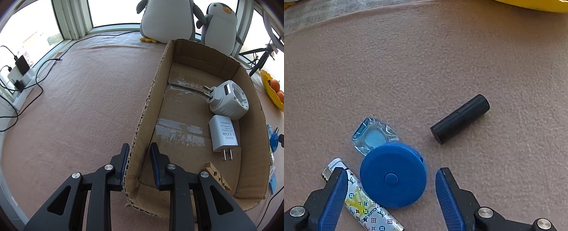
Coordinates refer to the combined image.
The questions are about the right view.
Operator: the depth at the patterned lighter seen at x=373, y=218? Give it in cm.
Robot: 14.0cm
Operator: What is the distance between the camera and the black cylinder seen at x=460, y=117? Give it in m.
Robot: 0.163m
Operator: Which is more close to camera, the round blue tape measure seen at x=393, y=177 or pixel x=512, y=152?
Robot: the round blue tape measure seen at x=393, y=177
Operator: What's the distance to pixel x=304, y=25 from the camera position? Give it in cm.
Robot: 24.3cm
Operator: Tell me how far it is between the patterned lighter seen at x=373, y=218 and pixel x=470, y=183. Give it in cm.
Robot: 8.0cm
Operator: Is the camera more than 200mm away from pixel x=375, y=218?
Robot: no
